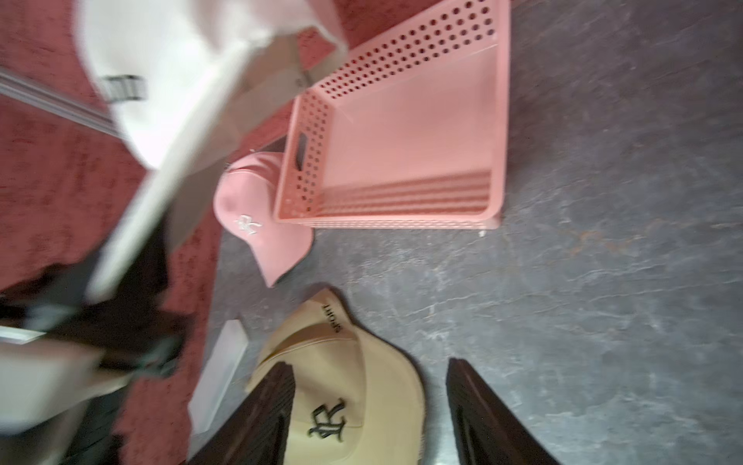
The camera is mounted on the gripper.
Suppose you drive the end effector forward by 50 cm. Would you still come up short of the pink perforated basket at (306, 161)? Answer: no
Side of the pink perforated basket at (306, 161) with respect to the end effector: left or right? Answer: left
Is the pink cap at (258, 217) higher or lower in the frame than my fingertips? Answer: higher
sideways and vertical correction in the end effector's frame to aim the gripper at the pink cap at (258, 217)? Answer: left by 20.4 cm / down by 11.2 cm
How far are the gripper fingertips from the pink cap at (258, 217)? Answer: 43.9 cm
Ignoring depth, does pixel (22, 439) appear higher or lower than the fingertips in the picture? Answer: lower
